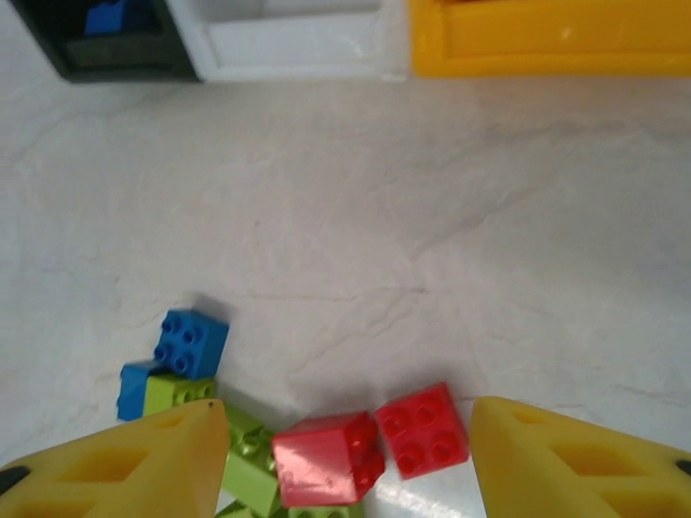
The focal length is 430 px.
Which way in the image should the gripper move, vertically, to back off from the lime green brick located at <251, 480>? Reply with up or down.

up

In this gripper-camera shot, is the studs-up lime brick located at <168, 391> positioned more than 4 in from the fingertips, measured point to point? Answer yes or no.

yes

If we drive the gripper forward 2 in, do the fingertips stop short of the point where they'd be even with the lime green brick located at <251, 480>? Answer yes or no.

yes

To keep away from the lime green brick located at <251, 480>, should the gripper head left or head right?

right

